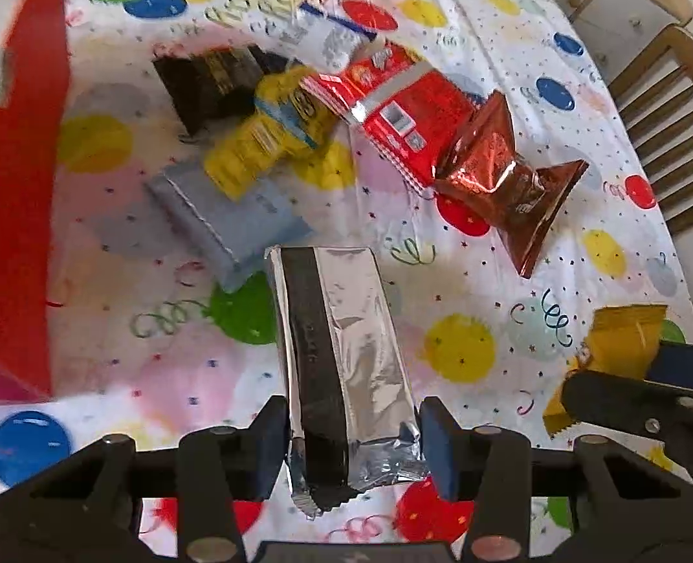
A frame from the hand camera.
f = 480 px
Which of the bench near [153, 378] or the black wrapper near [211, 80] is the shorter distance from the camera?
Answer:
I'd say the bench.
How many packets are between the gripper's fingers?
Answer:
There is one packet between the gripper's fingers.
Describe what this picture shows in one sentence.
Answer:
A black gripper reaches over a white tablecloth with a colourful balloon pattern, where several small wrapped packets in different colours are scattered.
Camera distance of the surface at [203, 520]?
Answer:
That's 6.5 cm.
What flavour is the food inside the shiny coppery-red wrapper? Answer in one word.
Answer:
Unknown
